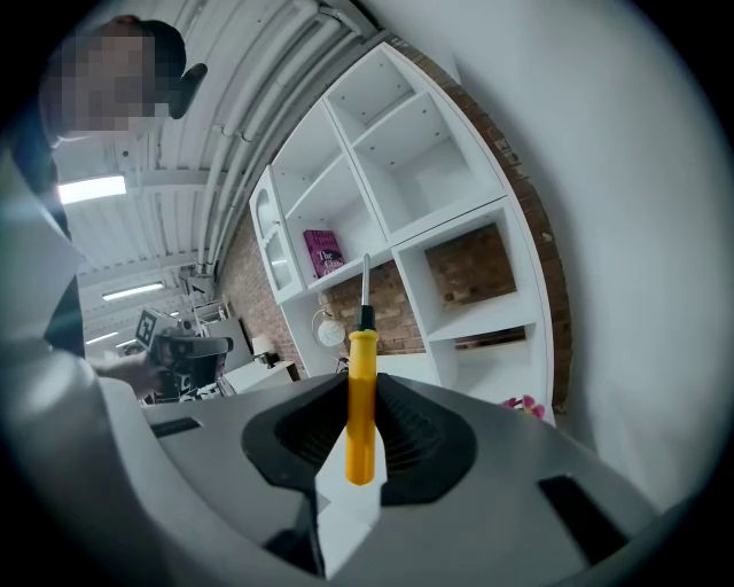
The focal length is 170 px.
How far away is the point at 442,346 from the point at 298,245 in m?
0.688

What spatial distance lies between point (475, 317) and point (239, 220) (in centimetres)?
261.3

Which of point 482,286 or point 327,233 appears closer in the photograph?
point 482,286

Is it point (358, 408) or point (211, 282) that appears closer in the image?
point (358, 408)

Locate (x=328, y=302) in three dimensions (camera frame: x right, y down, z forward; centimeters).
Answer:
(-25.9, 5.8, 112.3)

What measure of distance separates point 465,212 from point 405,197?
13.95 inches

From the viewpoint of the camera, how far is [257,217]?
0.828m

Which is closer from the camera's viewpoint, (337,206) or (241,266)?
(337,206)

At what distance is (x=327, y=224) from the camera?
86.3 centimetres

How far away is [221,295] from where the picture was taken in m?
3.193

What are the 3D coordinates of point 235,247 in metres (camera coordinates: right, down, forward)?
(-1.856, -0.653, 2.039)

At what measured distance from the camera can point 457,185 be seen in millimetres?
495

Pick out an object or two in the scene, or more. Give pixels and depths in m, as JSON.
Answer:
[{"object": "screwdriver", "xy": [362, 401], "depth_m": 0.098}]

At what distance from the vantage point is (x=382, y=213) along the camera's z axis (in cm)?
42.8

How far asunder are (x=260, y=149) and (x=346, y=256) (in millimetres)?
1269

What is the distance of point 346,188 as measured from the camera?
2.079 feet

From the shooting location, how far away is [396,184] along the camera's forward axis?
0.597m

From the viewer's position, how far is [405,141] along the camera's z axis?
0.448 metres
